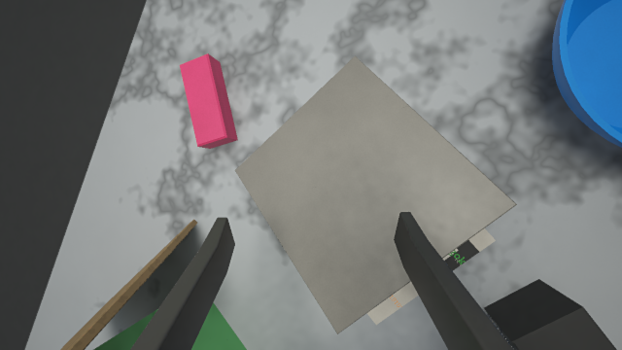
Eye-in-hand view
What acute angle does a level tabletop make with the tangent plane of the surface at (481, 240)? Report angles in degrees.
0
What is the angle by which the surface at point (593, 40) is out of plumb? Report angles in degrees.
90
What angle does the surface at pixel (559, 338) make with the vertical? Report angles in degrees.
90
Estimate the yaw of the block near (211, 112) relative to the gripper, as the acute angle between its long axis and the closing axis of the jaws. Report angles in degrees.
78
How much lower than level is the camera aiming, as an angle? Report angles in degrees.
77
